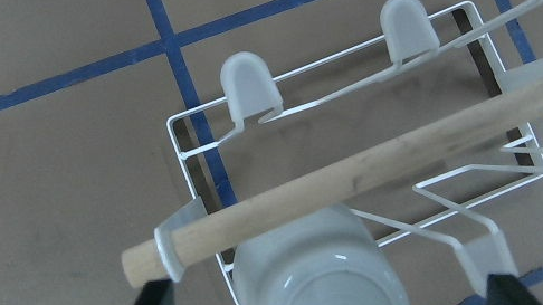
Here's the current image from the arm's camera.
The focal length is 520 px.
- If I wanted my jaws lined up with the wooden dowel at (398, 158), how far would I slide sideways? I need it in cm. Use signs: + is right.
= +2.7
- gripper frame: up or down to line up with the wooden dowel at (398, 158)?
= up
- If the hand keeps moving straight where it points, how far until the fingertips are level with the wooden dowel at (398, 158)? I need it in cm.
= 2.8
